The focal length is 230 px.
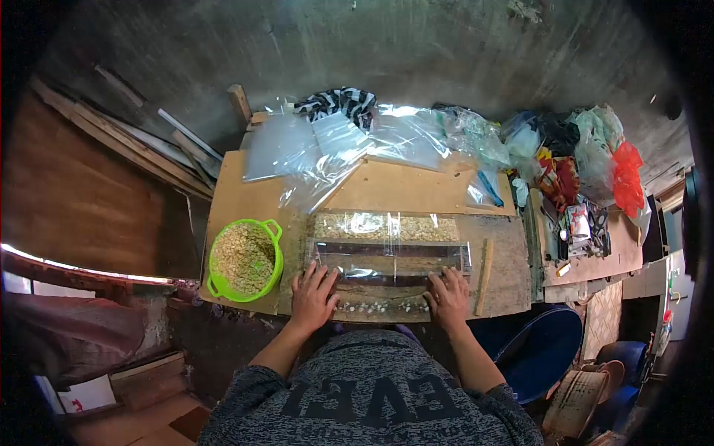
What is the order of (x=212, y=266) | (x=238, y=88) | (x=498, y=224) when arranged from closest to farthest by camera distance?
(x=212, y=266)
(x=498, y=224)
(x=238, y=88)

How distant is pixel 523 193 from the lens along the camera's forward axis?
64.1 centimetres

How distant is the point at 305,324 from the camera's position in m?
0.425

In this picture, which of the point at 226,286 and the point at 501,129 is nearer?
the point at 226,286

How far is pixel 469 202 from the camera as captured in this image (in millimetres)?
639

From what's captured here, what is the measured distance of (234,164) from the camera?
0.715 meters

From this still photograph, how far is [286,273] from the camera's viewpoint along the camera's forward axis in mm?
580

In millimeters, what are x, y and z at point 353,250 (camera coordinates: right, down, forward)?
(10, 71, 589)

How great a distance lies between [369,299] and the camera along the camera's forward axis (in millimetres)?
552

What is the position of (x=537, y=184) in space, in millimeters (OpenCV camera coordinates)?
(673, -137, 608)

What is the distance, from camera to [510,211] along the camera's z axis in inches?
24.62

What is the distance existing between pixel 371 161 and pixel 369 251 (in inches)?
11.15

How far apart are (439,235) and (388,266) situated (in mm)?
151

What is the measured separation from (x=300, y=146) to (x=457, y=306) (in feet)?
2.128

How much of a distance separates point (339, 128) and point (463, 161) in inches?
16.97

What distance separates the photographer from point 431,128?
0.707m

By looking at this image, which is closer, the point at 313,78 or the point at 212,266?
the point at 212,266

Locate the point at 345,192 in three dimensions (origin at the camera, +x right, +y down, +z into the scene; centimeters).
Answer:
(-1.2, -8.7, 66.2)

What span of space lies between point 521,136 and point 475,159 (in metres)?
0.231

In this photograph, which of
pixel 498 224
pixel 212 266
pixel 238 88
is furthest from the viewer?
pixel 238 88

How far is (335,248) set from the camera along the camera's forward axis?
588mm

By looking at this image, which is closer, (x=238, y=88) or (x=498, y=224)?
(x=498, y=224)

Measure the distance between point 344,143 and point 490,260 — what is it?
0.574 m
